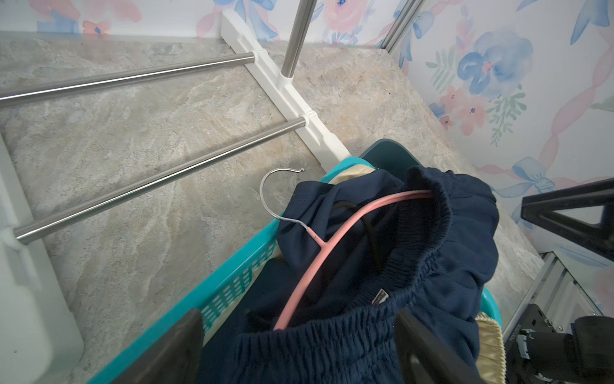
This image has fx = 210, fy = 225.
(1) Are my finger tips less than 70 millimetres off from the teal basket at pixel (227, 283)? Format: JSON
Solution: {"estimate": false}
